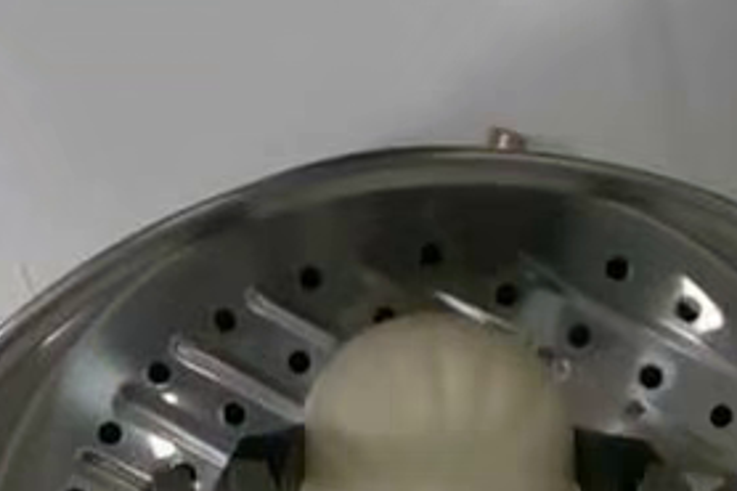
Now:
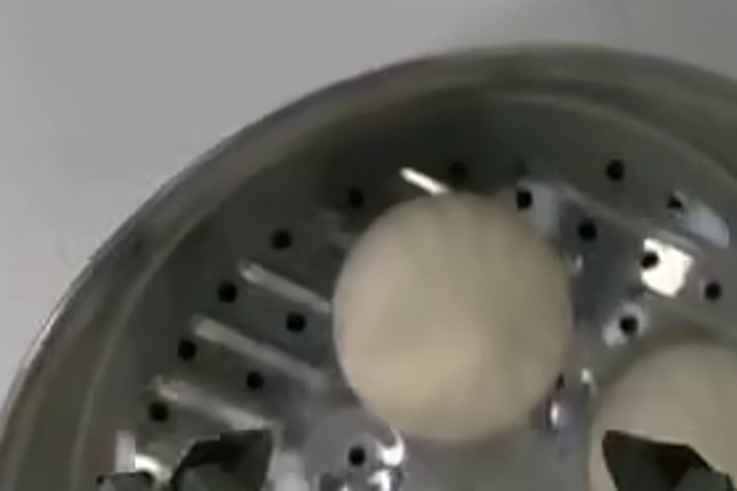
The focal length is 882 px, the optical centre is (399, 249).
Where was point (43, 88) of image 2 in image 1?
[18, 99]
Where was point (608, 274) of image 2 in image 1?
[602, 388]
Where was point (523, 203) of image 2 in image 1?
[506, 298]
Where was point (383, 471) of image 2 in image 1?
out of view
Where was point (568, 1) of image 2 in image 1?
[599, 38]
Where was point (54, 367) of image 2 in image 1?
out of view
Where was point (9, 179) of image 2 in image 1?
out of view
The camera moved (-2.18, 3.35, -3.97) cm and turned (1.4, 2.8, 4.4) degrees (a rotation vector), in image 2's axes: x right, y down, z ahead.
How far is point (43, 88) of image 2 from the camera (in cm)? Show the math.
Match in image 1: (18, 99)
Lens distortion: small
Without the rotation = (18, 99) rotated by (-1.4, -2.8, -4.4) degrees = (-43, 150)
Shift in x = -43 - 43 = -86 px
Pixels from centre = -43 - 399 = -442 px
Depth = (focal length × move right - pixels from centre × move ahead) / shift = (882 × (-2.18) - (-442) × (-3.97)) / (-86) = (-1922.76 - 1754.74) / (-86) = -3677.5 / (-86) = 42.8 cm
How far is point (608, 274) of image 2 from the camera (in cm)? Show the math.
Match in image 1: (602, 388)
Lens distortion: small
Without the rotation = (602, 388) rotated by (-1.4, -2.8, -4.4) degrees = (569, 394)
Shift in y = 394 - 274 = 120 px
Pixels from centre = 394 - 249 = 145 px
Depth = (focal length × move down - pixels from centre × move ahead) / shift = (882 × 3.35 - 145 × (-3.97)) / 120 = (2954.7 - (-575.65)) / 120 = 3530.35 / 120 = 29.4 cm
